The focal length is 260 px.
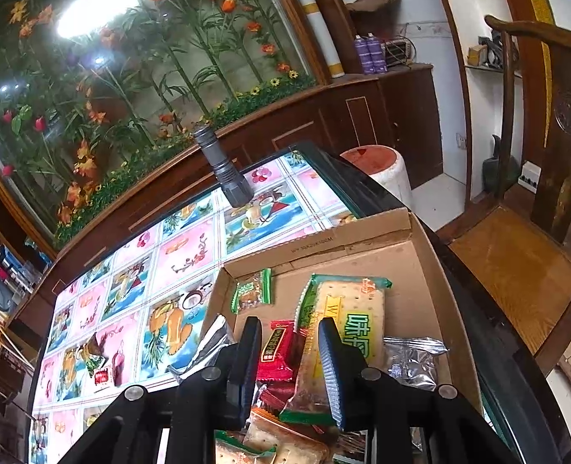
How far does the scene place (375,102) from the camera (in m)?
1.127

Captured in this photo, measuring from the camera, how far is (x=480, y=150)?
2.940ft

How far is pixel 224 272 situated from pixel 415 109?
138.6cm

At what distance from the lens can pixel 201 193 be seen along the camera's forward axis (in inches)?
21.58

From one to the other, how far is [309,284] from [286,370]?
0.236 ft

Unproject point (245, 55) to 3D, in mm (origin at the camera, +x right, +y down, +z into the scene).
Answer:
(-197, -885, 1051)

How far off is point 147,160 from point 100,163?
262 mm

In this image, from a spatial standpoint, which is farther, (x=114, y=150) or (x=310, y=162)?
(x=114, y=150)

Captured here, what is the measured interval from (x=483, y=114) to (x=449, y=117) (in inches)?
16.03

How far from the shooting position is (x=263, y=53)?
1.067 m

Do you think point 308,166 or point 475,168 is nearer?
point 308,166

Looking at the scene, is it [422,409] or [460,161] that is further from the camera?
[460,161]

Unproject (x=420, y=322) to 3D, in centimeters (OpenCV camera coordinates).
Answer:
(10.7, 6.9, 17.4)

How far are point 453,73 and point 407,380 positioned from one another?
146.8 cm

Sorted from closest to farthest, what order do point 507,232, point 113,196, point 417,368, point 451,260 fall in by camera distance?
point 417,368
point 451,260
point 507,232
point 113,196

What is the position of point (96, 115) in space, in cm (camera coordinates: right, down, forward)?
(-89.6, -58.7, 89.9)

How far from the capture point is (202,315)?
0.953ft

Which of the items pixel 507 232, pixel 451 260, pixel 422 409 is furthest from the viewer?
pixel 507 232

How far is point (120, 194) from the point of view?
1.125 m

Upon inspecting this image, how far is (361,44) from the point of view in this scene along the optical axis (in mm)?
983

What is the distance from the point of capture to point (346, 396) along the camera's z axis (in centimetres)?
6.6

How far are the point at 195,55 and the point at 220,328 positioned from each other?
127.8 cm

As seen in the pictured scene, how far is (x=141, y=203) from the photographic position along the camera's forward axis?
1.146 meters
